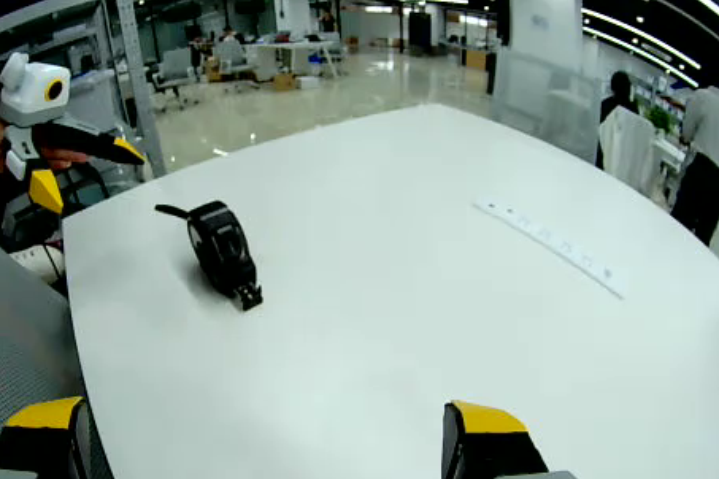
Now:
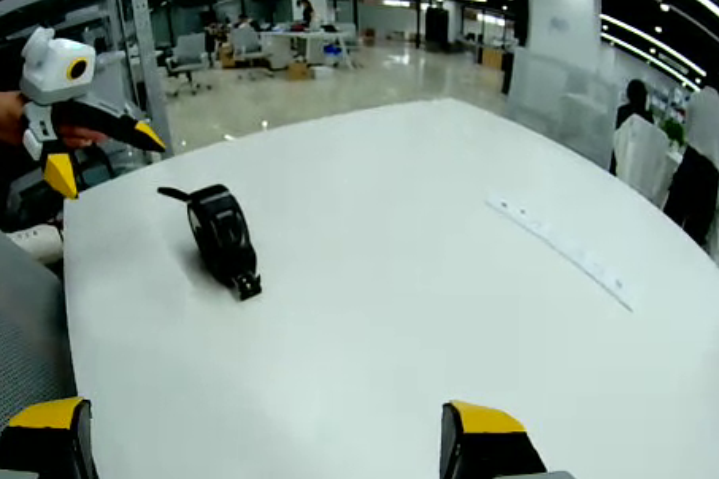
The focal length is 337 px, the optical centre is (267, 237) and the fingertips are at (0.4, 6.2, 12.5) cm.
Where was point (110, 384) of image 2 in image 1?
[116, 398]
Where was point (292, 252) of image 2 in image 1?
[289, 263]
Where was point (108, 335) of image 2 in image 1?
[112, 350]
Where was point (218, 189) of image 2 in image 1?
[216, 205]
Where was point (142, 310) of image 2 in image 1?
[147, 323]
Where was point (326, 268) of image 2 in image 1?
[322, 277]
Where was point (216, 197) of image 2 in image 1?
[215, 213]
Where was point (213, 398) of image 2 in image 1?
[220, 405]
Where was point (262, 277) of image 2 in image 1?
[262, 288]
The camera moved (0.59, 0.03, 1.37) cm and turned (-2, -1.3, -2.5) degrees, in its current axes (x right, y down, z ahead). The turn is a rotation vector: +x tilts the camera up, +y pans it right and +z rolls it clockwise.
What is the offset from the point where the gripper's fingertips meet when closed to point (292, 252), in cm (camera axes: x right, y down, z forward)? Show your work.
In image 1: (289, 263)
Lens distortion: small
Without the rotation = (289, 263) rotated by (2, 1.3, 2.5) degrees = (296, 252)
Parallax in x = 296 - 292 = 4 px, too small to triangulate
Estimated depth: about 37.1 cm
Right of the camera = (x - centre x) * depth / focal length = (292 - 267) * 37.1 / 337 = 2.8 cm
Down from the camera = (y - centre y) * depth / focal length = (252 - 237) * 37.1 / 337 = 1.7 cm
From the fingertips = (right, down, depth) - fingertips = (2.8, 1.7, 37.1) - (0.4, 6.2, 12.5) = (2.4, -4.5, 24.6) cm
Would closing now pinch that exact spot? no
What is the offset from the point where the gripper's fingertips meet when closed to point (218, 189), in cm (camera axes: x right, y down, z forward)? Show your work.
In image 1: (216, 205)
Lens distortion: small
Without the rotation = (216, 205) rotated by (2, 1.3, 2.5) degrees = (225, 191)
Parallax in x = 225 - 218 = 7 px, too small to triangulate
Estimated depth: about 34.5 cm
Right of the camera = (x - centre x) * depth / focal length = (218 - 267) * 34.5 / 337 = -5.0 cm
Down from the camera = (y - centre y) * depth / focal length = (189 - 237) * 34.5 / 337 = -4.9 cm
From the fingertips = (right, down, depth) - fingertips = (-5.0, -4.9, 34.5) - (0.4, 6.2, 12.5) = (-5.4, -11.1, 22.0) cm
Would closing now pinch that exact spot? no
